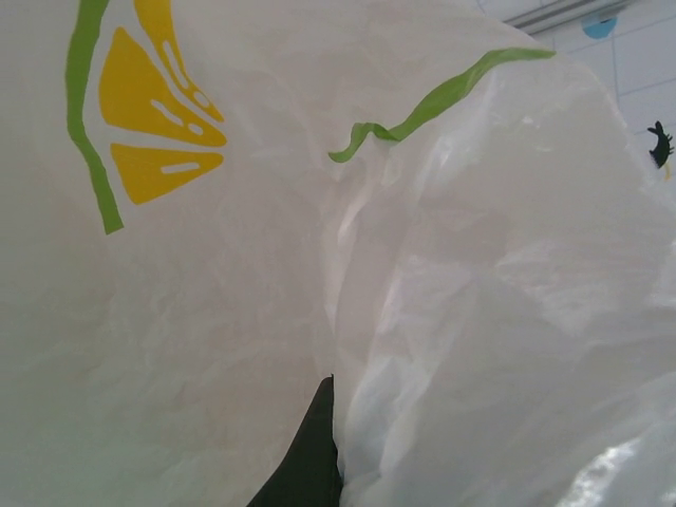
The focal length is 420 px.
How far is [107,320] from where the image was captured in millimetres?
242

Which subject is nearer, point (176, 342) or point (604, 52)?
point (176, 342)

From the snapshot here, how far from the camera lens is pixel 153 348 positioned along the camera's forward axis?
264mm

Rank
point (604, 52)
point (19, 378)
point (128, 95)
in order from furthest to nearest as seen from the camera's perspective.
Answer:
point (604, 52) > point (128, 95) > point (19, 378)

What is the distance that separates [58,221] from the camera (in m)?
0.224

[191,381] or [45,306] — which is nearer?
[45,306]

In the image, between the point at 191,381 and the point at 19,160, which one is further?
the point at 191,381

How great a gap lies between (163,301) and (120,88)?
139mm

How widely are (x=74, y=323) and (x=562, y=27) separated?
828mm

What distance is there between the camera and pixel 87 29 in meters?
0.245

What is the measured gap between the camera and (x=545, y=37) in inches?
28.10

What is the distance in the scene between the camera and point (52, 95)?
22.7cm

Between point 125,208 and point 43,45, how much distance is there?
0.316ft

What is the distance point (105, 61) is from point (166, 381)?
205 millimetres

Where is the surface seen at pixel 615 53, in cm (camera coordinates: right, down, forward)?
(45.0, -32.7, 66.2)

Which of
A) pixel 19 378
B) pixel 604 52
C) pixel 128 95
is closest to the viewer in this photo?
pixel 19 378

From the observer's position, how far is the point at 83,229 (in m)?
0.235

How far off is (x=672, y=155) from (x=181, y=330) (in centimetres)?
74.4

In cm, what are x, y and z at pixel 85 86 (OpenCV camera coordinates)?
(-14.9, -10.0, 24.2)

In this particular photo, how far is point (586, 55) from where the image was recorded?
2.241ft

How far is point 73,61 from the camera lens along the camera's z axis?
0.237 metres

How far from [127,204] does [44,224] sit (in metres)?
0.049

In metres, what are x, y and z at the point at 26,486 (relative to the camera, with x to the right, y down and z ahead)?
(-0.153, 0.114, 0.202)
